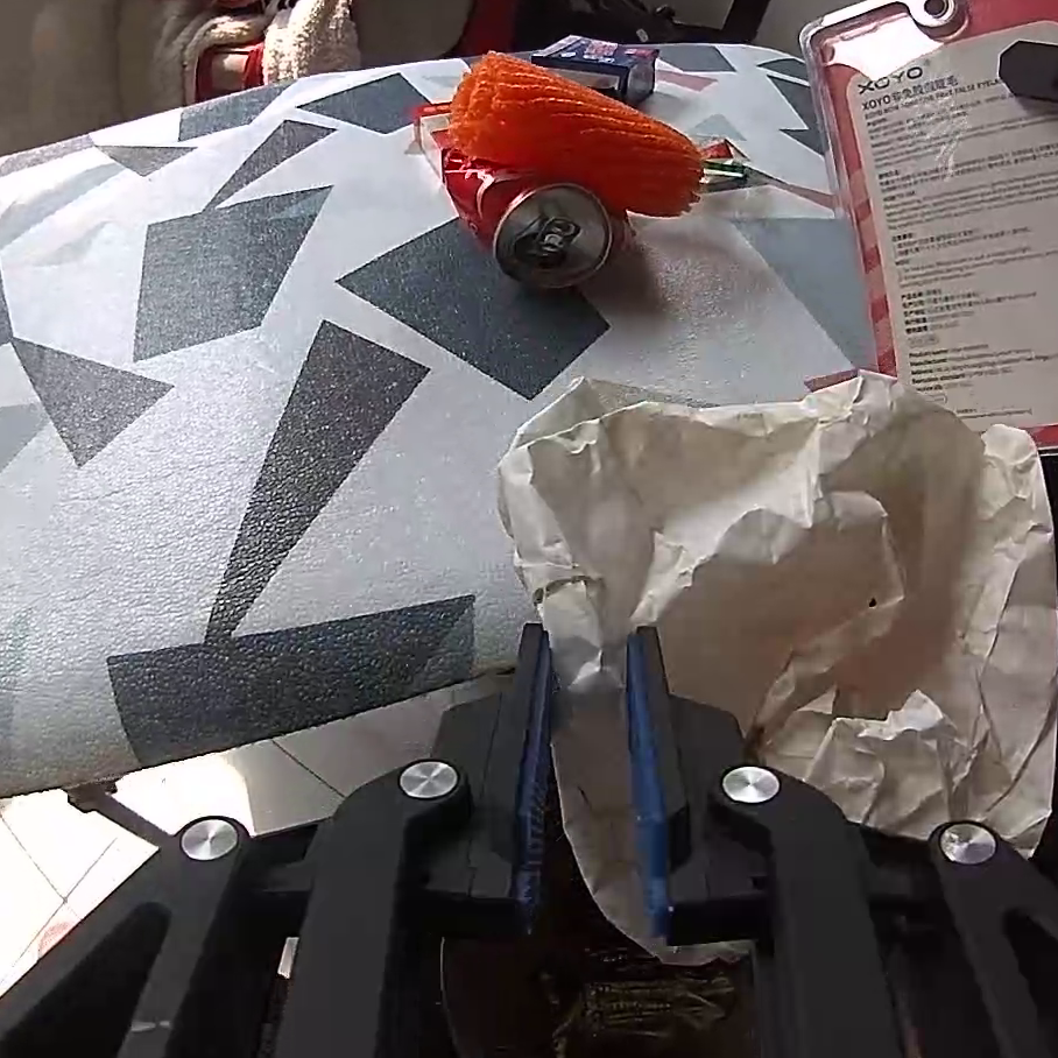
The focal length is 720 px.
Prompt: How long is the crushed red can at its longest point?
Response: Approximately 2.9 inches.

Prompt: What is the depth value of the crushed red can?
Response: Approximately 11.8 inches.

